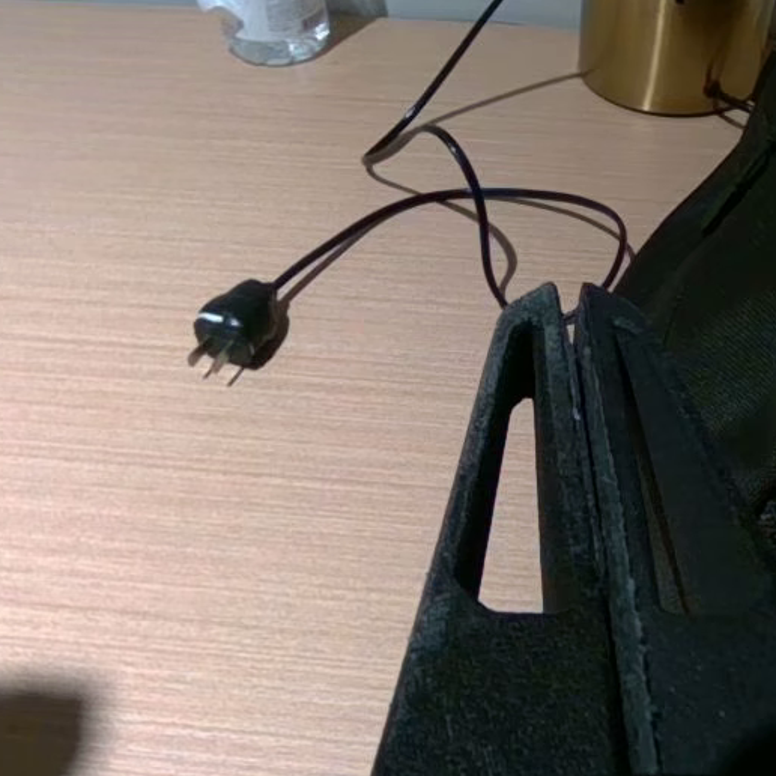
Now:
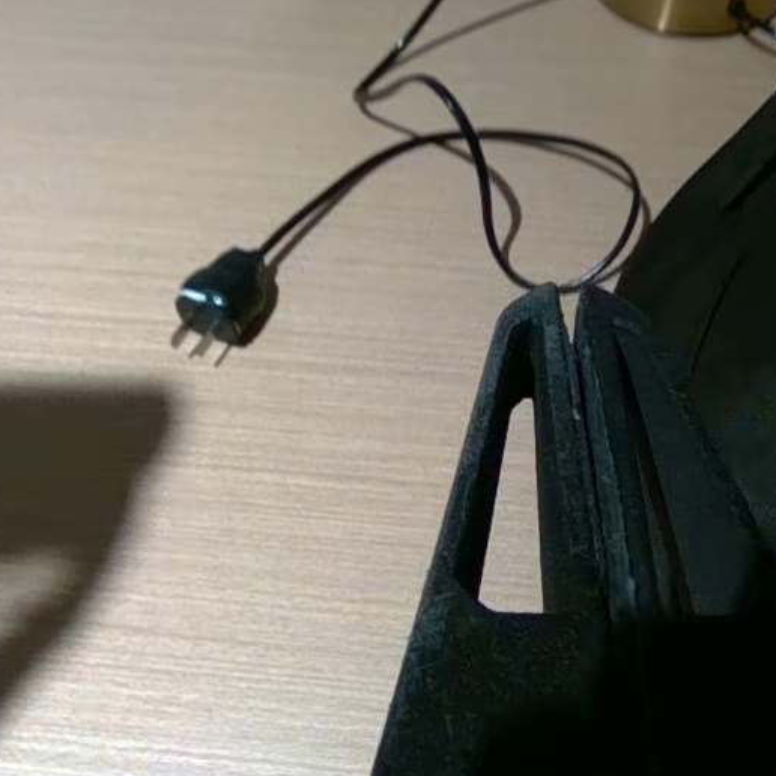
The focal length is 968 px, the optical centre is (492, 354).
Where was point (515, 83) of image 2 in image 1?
[510, 153]
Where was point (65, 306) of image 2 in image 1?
[89, 333]
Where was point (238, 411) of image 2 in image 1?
[248, 424]
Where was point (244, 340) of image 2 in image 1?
[256, 362]
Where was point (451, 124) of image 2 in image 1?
[453, 180]
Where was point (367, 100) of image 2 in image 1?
[374, 162]
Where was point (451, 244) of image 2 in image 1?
[452, 284]
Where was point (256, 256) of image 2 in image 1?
[270, 288]
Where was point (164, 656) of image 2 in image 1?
[171, 638]
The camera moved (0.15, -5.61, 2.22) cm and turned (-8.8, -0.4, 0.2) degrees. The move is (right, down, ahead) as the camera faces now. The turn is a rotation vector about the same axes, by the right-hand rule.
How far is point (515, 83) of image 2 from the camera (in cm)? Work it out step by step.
Match in image 1: (510, 153)
Lens distortion: small
Without the rotation = (510, 153) rotated by (8.8, 0.4, -0.2) degrees = (517, -9)
Parallax in y = -9 − 83 = -92 px
Pixels from centre = -9 − 354 = -363 px
Depth = (focal length × move down − pixels from centre × move ahead) / parallax = (968 × (-5.61) − (-363) × 2.22) / (-92) = (-5430.48 − (-805.86)) / (-92) = -4624.62 / (-92) = 50.3 cm
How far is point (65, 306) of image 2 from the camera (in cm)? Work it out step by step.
Match in image 1: (89, 333)
Lens distortion: small
Without the rotation = (89, 333) rotated by (8.8, 0.4, -0.2) degrees = (91, 184)
Parallax in y = 184 − 306 = -122 px
Pixels from centre = 184 − 354 = -170 px
Depth = (focal length × move down − pixels from centre × move ahead) / parallax = (968 × (-5.61) − (-170) × 2.22) / (-122) = (-5430.48 − (-377.4)) / (-122) = -5053.08 / (-122) = 41.4 cm
